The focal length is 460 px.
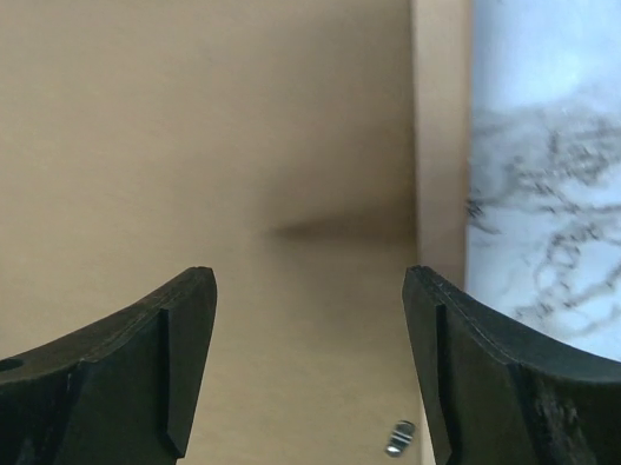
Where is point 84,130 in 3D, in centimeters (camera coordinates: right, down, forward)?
(-9.3, -4.2, 19.1)

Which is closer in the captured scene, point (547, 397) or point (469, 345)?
point (547, 397)

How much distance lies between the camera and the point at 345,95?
15.4 cm

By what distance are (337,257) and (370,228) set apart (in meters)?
0.019

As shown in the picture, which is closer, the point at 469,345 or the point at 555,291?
the point at 469,345

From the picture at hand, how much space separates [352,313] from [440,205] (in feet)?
0.199

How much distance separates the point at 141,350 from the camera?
94 millimetres

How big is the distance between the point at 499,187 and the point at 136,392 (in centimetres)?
12.3

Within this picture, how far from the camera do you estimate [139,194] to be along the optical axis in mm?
197

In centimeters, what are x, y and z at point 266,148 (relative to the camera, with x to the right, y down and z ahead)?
(-1.6, -3.1, 17.1)

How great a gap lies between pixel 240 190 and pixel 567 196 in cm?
11.6

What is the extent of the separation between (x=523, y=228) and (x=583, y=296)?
0.109 feet

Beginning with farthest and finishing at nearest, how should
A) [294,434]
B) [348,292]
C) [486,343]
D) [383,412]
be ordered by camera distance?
[294,434] > [383,412] > [348,292] > [486,343]

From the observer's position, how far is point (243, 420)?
0.236 meters

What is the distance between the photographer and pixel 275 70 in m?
0.158

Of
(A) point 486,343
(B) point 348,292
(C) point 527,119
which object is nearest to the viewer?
(A) point 486,343

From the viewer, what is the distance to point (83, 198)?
0.206 m

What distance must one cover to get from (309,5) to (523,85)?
72 mm

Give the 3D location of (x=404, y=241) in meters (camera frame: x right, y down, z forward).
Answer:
(0.035, 0.003, 0.170)

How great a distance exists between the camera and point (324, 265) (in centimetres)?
18.4

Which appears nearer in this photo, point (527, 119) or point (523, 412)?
point (523, 412)

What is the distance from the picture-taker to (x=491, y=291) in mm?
168

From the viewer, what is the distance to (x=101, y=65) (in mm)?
176
